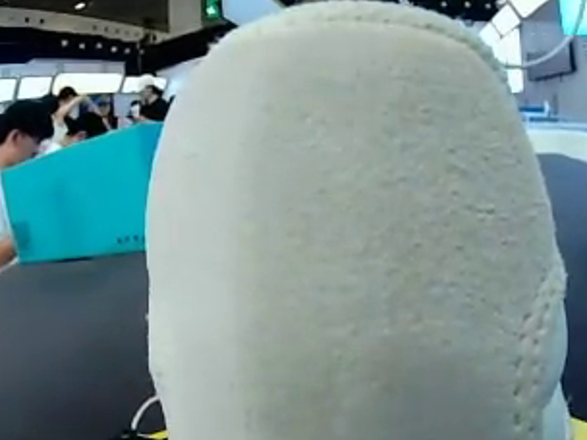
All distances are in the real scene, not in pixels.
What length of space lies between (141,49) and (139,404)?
8.173m

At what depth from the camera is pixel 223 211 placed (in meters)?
0.048

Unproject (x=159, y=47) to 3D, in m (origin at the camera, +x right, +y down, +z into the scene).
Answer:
(-2.654, -3.208, 6.927)

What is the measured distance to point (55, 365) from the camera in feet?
0.729

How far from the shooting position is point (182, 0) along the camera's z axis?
655.3cm

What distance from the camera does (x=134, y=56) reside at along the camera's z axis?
23.100ft

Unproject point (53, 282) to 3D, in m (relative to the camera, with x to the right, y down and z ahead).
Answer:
(-0.273, 0.059, 0.396)

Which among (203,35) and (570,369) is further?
(203,35)

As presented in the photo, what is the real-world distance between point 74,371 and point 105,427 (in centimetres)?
6.9

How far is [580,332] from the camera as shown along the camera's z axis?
0.538 feet

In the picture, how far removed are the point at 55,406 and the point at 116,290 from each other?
0.552 feet

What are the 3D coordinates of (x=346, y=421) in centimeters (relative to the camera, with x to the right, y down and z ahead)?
(0.5, 2.2, 4.1)

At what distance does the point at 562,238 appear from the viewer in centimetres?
29.7

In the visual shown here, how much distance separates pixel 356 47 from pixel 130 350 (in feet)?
0.782

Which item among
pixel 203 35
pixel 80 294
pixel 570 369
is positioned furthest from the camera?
pixel 203 35

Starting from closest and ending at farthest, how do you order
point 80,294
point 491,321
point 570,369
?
point 491,321
point 570,369
point 80,294

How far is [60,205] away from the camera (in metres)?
0.462

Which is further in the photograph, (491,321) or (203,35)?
(203,35)

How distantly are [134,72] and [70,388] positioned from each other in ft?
26.056

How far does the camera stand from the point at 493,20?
5391mm

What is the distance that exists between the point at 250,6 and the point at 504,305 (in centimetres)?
541.8

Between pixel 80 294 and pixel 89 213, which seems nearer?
pixel 80 294

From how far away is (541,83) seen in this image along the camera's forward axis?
4809 millimetres
